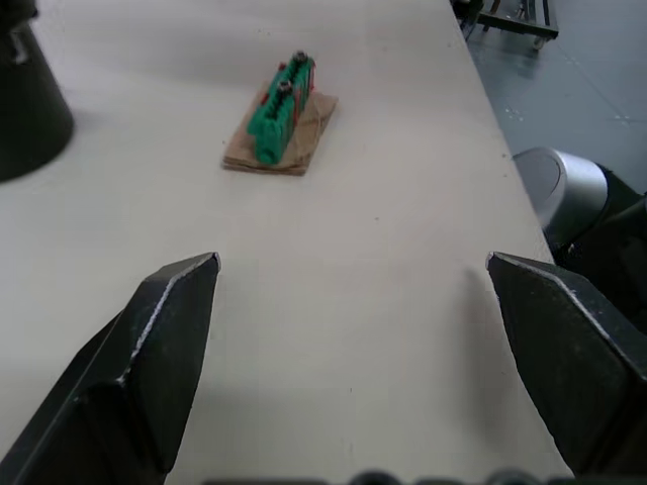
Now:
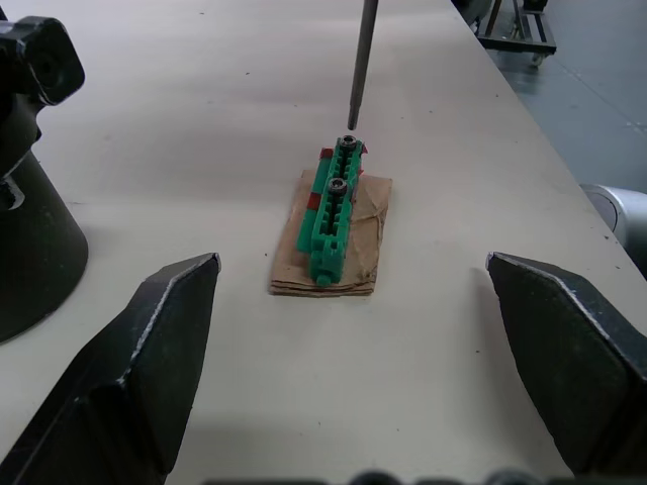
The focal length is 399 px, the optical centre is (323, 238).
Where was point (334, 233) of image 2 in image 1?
[275, 119]
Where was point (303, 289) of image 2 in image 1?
[249, 166]
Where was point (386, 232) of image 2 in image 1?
[325, 135]
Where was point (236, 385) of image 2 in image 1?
[185, 222]
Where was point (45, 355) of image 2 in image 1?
[37, 191]
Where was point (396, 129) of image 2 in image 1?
[353, 61]
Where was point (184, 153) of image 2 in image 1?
[164, 60]
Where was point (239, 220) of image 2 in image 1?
[204, 115]
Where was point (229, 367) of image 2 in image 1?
[182, 210]
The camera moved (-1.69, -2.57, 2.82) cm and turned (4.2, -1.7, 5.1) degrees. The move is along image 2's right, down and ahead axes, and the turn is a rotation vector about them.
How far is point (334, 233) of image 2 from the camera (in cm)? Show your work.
Match in image 1: (275, 119)
Lens distortion: small
Without the rotation = (275, 119) rotated by (-4.2, 1.7, -5.1) degrees = (279, 155)
Parallax in y = 155 - 233 = -78 px
Pixels from centre = 155 - 238 = -83 px
Depth = (focal length · move down - pixels from centre · move ahead) / parallax = (399 · (-2.57) - (-83) · 2.82) / (-78) = (-1025.43 - (-234.06)) / (-78) = -791.37 / (-78) = 10.1 cm
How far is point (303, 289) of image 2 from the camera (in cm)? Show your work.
Match in image 1: (249, 166)
Lens distortion: small
Without the rotation = (249, 166) rotated by (-4.2, 1.7, -5.1) degrees = (257, 202)
Parallax in y = 202 - 289 = -87 px
Pixels from centre = 202 - 238 = -36 px
Depth = (focal length · move down - pixels from centre · move ahead) / parallax = (399 · (-2.57) - (-36) · 2.82) / (-87) = (-1025.43 - (-101.52)) / (-87) = -923.91 / (-87) = 10.6 cm
